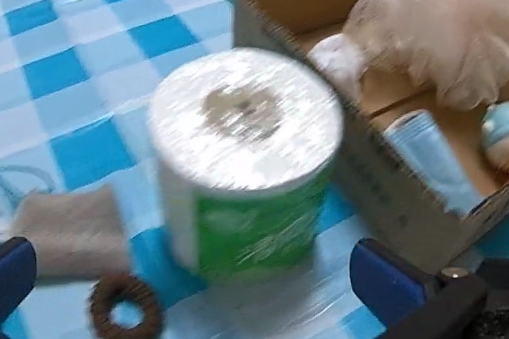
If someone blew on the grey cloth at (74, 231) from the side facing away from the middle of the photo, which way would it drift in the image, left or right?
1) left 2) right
2
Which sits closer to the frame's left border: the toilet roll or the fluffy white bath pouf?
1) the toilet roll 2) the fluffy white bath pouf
1
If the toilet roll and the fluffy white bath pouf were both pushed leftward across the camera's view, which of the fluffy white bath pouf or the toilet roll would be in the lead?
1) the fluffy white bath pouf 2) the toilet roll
2
